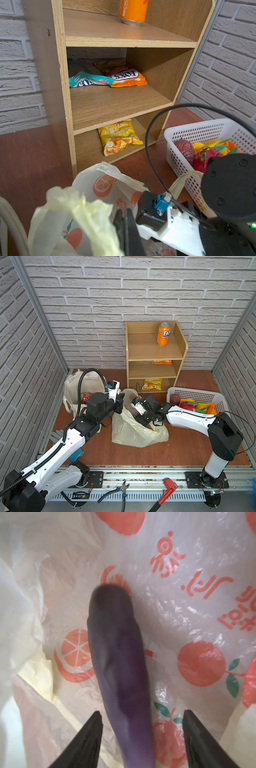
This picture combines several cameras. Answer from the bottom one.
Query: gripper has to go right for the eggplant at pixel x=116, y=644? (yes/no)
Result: no
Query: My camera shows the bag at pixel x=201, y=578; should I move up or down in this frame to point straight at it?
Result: up
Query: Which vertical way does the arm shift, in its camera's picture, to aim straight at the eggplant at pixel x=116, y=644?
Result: up
